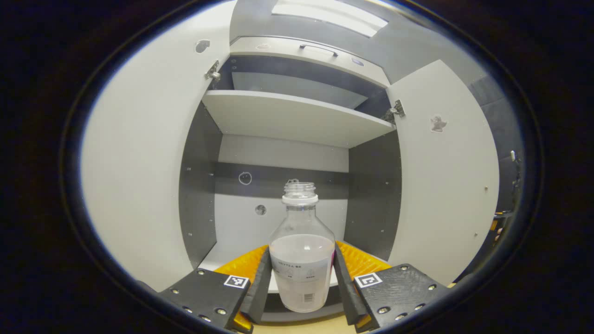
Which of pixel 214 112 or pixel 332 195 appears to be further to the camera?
pixel 332 195

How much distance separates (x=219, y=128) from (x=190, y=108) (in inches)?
9.47

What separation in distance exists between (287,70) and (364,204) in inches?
21.92

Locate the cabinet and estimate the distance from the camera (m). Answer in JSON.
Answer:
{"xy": [278, 195], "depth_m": 0.480}

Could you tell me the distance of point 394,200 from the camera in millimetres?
337

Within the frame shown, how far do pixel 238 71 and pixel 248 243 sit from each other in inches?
25.54

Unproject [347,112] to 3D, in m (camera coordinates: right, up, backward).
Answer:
(0.122, 0.159, -0.323)

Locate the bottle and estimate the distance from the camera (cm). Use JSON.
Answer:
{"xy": [302, 260], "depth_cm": 9.9}

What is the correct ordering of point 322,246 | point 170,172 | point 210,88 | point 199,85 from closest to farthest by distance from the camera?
point 322,246, point 170,172, point 199,85, point 210,88

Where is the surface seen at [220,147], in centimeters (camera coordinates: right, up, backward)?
(-26.2, 8.5, -45.5)

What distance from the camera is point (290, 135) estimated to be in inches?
19.39

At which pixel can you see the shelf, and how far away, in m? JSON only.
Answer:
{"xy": [297, 116], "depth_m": 0.361}

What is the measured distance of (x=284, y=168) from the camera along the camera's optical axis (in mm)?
500

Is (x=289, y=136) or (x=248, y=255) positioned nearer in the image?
(x=248, y=255)

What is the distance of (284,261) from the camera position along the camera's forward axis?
0.10 meters

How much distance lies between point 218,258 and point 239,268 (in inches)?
14.32

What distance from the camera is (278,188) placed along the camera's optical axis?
1.587ft

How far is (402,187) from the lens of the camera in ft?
1.04

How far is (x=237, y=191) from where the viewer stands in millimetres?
446

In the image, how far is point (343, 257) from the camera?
10.6cm
